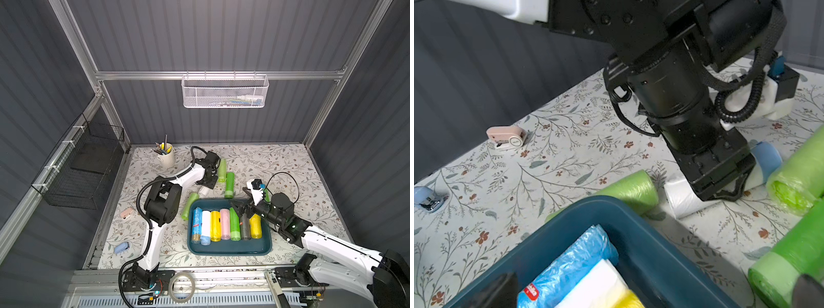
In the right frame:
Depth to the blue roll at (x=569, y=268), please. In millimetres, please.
Somewhere near 293 millimetres.
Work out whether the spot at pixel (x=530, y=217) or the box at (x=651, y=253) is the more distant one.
That would be the spot at pixel (x=530, y=217).
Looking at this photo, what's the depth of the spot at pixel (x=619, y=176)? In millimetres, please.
Close to 430 millimetres.
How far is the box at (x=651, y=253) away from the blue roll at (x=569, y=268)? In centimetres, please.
About 8.2 centimetres apart.
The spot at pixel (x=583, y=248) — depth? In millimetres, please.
299 millimetres from the camera.
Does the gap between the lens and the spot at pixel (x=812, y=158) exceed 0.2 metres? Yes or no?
yes
